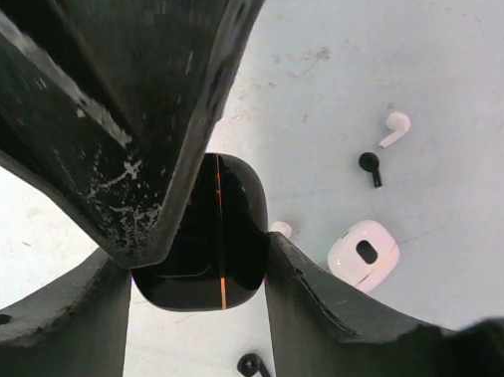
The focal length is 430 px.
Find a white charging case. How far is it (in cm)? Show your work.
Position in the image: (363, 256)
Opposite edges: (344, 235), (385, 277)
Span in the image = √((385 − 344)² + (277 − 235)²) = 59 px
True span ≈ 4.4 cm
Distance = focal length × true span ÷ span in the image = 430 × 4.4 ÷ 59 = 32.1 cm
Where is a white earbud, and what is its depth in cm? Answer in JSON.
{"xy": [397, 121], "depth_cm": 34.4}
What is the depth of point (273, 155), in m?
0.332
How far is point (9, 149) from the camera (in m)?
0.076
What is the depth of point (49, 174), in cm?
8.1
